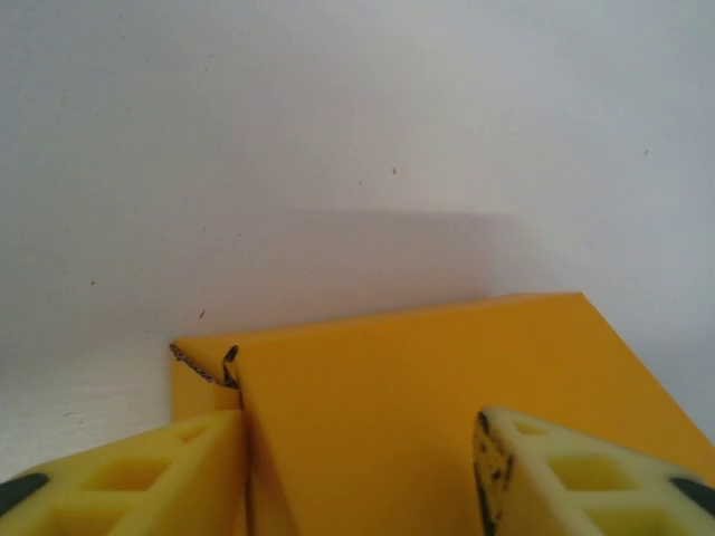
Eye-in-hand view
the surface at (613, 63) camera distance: 0.259 m.
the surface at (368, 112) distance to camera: 0.157 m.
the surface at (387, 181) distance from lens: 0.164 m.
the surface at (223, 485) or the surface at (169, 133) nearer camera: The surface at (223, 485).
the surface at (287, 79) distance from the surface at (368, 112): 0.033 m.
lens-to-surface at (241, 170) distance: 0.131 m.
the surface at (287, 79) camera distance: 0.138 m.
